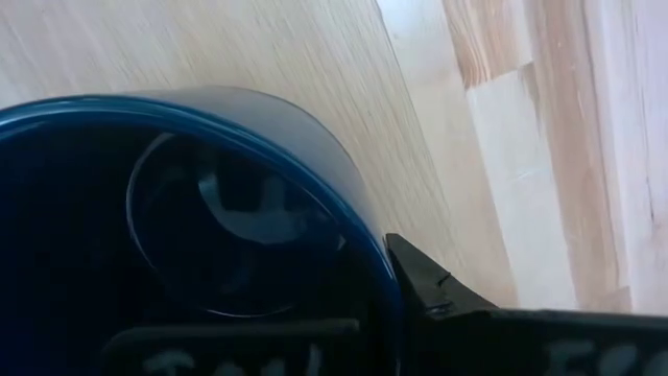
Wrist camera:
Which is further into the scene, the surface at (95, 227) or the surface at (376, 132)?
The surface at (376, 132).
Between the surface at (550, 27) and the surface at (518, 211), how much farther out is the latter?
0.036 m.
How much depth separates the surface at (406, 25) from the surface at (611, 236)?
0.065 m.
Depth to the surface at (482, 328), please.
0.045 m.
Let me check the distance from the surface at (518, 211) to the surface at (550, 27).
0.112 m.
